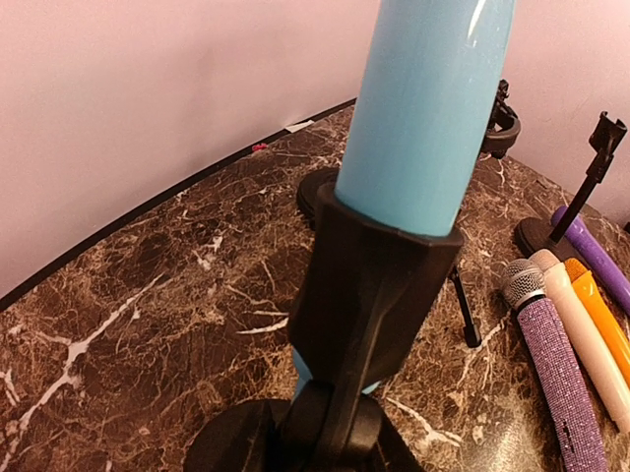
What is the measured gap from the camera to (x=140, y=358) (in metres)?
0.218

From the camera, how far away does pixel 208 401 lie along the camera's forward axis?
0.676 feet

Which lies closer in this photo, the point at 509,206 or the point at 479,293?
the point at 479,293

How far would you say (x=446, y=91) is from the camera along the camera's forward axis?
0.198ft

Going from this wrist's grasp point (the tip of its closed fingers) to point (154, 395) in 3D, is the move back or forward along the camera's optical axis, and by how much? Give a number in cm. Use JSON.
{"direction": "forward", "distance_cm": 10.8}

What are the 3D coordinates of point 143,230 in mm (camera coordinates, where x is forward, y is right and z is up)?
(309, -162, 7)

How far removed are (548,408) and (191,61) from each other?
0.494m

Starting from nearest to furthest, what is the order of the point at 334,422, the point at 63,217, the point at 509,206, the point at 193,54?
the point at 334,422
the point at 63,217
the point at 193,54
the point at 509,206

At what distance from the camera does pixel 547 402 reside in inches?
8.75

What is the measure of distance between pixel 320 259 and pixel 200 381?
0.615 ft

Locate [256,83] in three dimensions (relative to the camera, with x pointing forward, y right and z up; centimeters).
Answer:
(42.1, -6.8, 20.8)

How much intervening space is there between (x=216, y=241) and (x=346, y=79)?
19.22 inches

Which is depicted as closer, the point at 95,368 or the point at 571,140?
the point at 95,368

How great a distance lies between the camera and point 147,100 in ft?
0.960

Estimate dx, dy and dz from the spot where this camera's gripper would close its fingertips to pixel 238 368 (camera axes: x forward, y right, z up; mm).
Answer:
(137, -52, -41)

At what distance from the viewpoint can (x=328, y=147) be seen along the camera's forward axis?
0.484 metres

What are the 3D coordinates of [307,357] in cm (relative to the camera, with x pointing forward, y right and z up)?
(7.9, 0.0, -2.9)

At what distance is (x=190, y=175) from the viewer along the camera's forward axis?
0.407 m

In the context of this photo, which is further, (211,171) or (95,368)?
(211,171)

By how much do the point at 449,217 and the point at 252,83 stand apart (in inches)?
16.13

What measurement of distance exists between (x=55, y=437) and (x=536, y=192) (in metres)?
0.741

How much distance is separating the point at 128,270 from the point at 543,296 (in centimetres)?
39.3

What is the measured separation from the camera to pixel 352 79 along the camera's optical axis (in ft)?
2.155

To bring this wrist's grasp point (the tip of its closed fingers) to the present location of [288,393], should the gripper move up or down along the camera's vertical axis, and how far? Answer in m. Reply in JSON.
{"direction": "down", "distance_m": 0.056}

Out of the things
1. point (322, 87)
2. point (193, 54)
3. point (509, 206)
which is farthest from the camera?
point (322, 87)

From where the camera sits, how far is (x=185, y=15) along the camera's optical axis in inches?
10.61

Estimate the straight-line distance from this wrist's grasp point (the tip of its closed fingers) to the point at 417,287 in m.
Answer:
0.052
